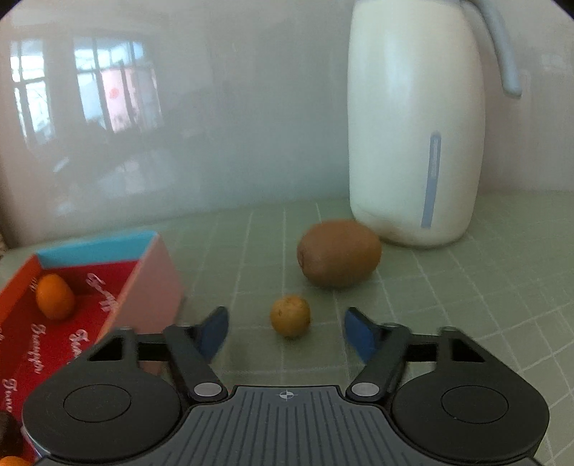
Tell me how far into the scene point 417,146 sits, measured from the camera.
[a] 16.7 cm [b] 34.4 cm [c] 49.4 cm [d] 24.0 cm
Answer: a
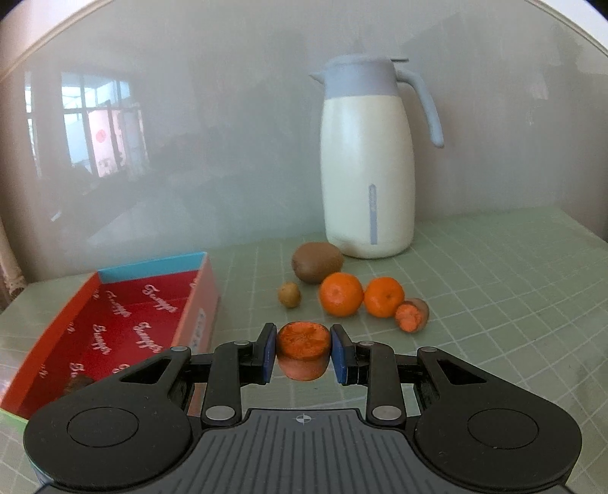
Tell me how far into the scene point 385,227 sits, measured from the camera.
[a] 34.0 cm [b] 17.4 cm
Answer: a
